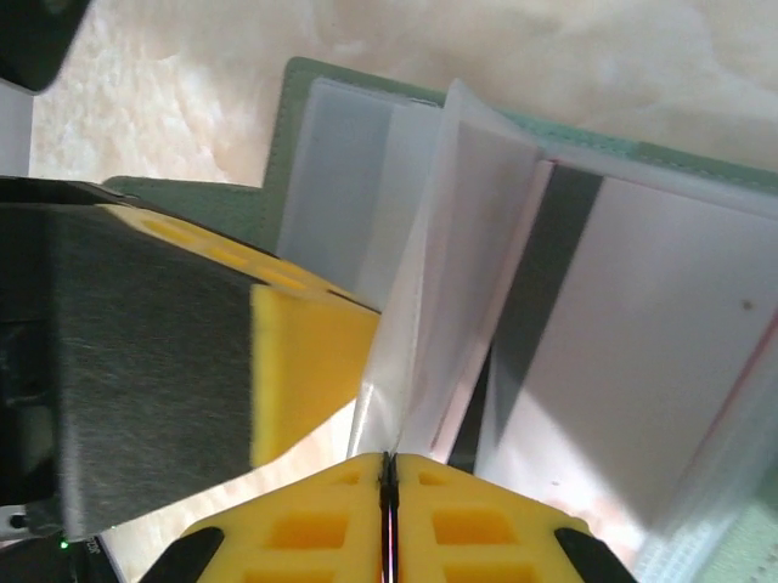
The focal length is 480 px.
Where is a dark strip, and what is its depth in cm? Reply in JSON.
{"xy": [571, 191], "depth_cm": 11.3}
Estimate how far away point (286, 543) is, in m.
0.068
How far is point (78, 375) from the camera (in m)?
0.079
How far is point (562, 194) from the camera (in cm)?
11.4
